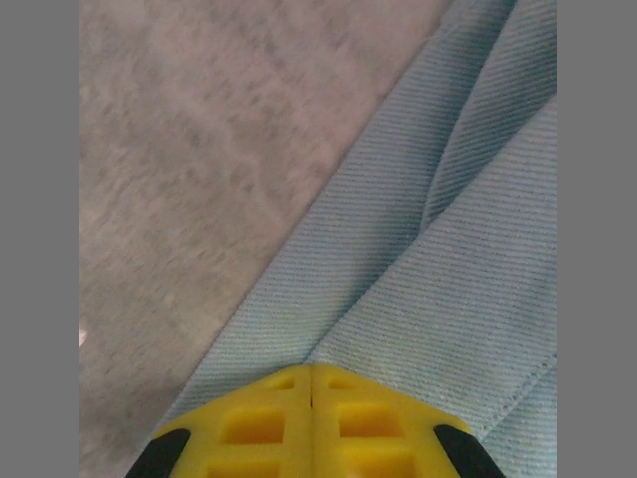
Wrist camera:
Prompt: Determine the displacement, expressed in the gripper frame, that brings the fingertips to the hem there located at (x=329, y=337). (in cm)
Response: About 0.5 cm to the right, 1.4 cm up and 0.1 cm forward.

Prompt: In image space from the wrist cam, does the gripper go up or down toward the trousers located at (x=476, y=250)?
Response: Up in the wrist-cam view.

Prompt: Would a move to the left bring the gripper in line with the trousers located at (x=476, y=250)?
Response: Nope

